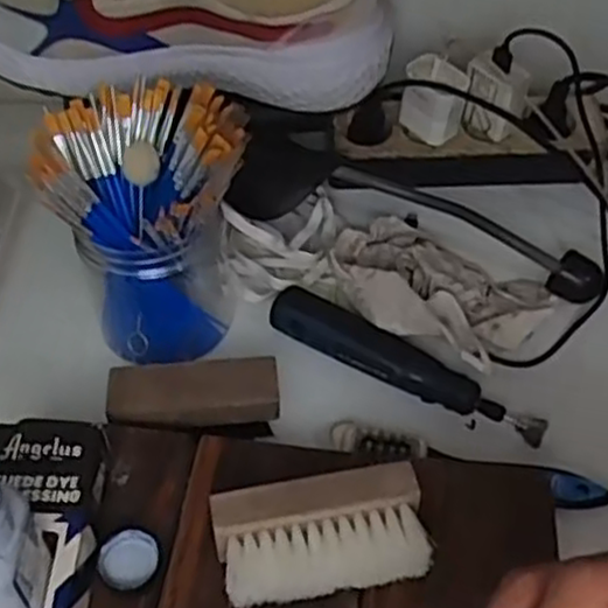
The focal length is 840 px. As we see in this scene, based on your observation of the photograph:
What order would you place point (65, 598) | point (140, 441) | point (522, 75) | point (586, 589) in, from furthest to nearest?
point (522, 75) > point (140, 441) > point (65, 598) > point (586, 589)

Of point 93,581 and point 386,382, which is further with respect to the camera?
point 386,382

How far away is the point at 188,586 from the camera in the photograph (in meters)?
0.386

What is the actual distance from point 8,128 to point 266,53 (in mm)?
323

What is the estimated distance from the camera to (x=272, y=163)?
586 mm

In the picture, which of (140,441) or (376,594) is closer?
(376,594)

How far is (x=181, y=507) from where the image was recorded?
41.3cm

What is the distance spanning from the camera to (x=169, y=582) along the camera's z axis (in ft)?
1.279

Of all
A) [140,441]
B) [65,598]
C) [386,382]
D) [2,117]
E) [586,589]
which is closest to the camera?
[586,589]

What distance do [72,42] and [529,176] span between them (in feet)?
1.113

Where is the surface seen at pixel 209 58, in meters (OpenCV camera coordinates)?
(-0.064, -0.165, 0.558)

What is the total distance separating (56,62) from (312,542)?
1.208 feet

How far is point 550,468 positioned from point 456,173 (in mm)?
241

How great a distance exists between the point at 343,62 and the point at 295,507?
0.307m

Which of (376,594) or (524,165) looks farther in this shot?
(524,165)

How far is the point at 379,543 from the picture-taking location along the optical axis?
37.9cm

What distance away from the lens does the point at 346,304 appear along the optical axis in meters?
0.550

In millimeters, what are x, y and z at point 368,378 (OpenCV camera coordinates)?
(39, 45, 512)

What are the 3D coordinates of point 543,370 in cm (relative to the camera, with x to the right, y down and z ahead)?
(14.6, 4.1, 52.7)

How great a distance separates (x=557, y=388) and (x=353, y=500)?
192mm

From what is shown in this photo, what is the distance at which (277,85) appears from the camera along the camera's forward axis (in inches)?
22.28

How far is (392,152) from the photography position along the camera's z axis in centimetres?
60.7

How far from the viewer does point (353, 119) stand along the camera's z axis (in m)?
0.619
